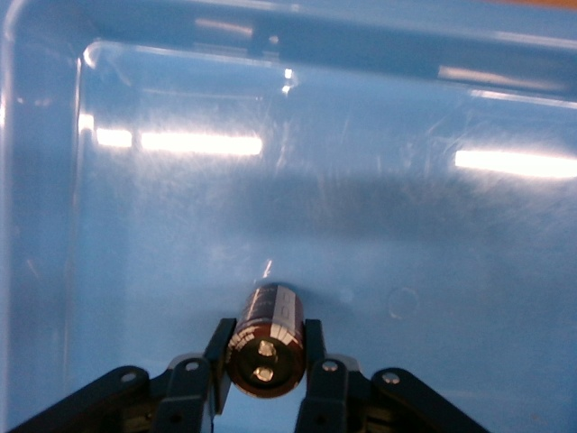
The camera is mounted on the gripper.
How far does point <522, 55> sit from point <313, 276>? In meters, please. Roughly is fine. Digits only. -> 0.13
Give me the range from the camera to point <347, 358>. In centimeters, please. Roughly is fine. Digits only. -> 13
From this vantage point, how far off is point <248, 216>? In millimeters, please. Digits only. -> 172
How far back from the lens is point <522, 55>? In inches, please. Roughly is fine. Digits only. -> 6
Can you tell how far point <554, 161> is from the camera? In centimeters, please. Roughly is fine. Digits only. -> 17
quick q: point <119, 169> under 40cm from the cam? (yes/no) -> Yes.
